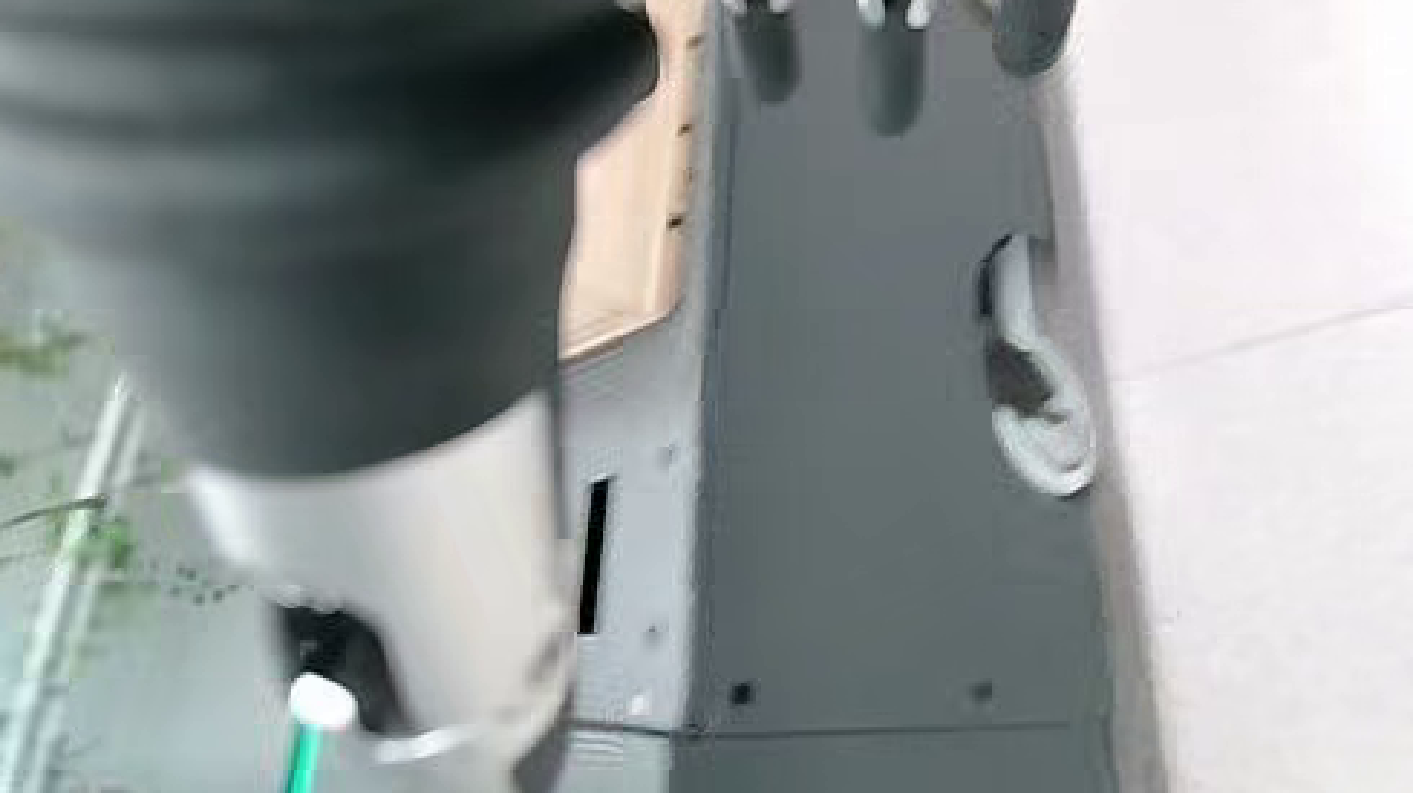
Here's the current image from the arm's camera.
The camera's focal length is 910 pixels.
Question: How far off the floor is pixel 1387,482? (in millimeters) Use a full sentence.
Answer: Pixel 1387,482 is 0 mm above the floor.

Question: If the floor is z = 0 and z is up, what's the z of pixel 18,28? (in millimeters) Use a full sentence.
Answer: Measured up from the floor, pixel 18,28 is at 649 mm.

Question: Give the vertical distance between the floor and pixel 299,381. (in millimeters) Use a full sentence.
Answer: Pixel 299,381 is 625 mm above the floor.

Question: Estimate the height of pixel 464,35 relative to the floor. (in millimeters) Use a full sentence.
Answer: Pixel 464,35 is 625 mm above the floor.

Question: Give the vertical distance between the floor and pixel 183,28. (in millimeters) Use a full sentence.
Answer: Measured up from the floor, pixel 183,28 is at 640 mm.

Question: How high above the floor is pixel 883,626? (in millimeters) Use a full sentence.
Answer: Pixel 883,626 is 248 mm above the floor.

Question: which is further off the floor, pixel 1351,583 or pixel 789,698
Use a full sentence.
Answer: Of pixel 1351,583 and pixel 789,698, pixel 789,698 is higher.

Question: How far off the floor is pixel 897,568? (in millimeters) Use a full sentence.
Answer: Relative to the floor, the height of pixel 897,568 is 235 mm.

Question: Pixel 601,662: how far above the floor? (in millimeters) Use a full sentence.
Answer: Measured up from the floor, pixel 601,662 is at 378 mm.

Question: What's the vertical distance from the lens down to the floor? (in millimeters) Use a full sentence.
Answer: The camera is 643 mm above the floor.

